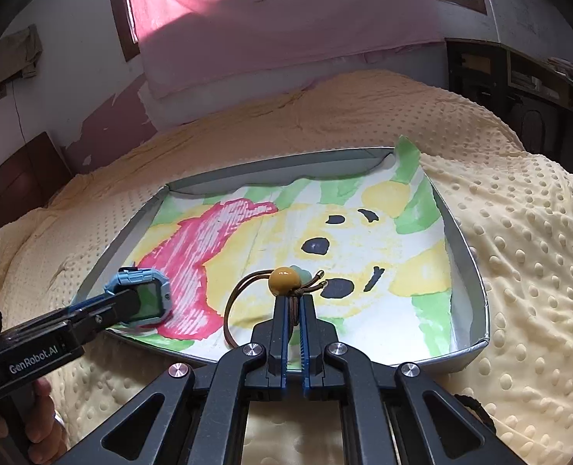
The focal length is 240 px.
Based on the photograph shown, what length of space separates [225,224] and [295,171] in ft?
0.363

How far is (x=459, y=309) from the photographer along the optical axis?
105 mm

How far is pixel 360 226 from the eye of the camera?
0.198m

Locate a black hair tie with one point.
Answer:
[477,410]

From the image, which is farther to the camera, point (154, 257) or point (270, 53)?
point (270, 53)

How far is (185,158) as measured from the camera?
65.1 centimetres

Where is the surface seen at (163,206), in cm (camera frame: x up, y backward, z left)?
(4.1, -32.0, 18.4)

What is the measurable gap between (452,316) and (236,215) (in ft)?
0.737

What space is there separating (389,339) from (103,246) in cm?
38.7

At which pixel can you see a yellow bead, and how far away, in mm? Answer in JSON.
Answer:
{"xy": [283, 279], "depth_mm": 122}

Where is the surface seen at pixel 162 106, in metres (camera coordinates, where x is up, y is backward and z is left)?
(0.610, -0.910, 0.590)

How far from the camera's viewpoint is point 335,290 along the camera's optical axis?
153 millimetres

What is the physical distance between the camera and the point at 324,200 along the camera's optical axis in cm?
24.1

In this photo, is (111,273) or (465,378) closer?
(465,378)

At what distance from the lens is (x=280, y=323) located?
0.315ft

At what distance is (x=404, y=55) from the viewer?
0.679 meters

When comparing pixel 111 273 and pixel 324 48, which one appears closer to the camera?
pixel 111 273

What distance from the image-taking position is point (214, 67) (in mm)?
786

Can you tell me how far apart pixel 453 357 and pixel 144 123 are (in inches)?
52.89
